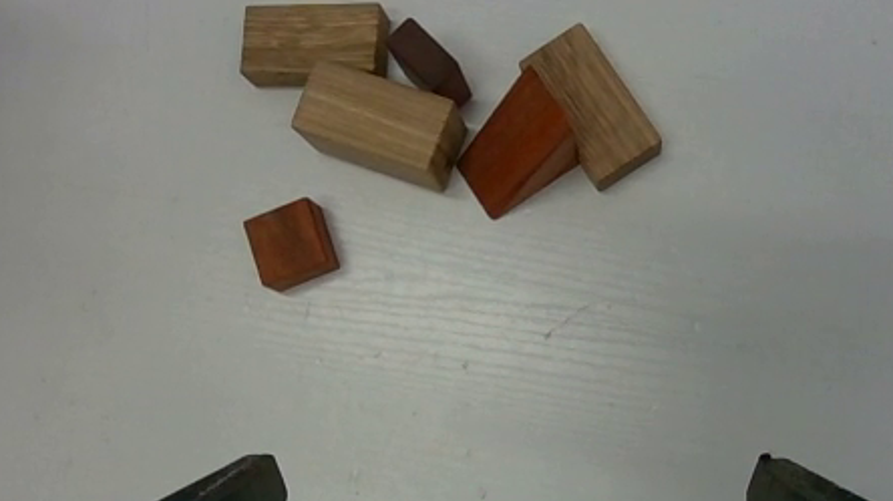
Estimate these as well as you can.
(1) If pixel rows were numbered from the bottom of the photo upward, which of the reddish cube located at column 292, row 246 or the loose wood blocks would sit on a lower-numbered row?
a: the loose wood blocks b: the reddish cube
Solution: b
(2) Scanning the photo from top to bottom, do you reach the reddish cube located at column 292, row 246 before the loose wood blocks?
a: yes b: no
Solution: b
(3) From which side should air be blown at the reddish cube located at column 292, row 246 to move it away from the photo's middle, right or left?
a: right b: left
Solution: a
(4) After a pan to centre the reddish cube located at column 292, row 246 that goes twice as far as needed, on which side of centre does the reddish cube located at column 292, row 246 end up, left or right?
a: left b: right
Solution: b
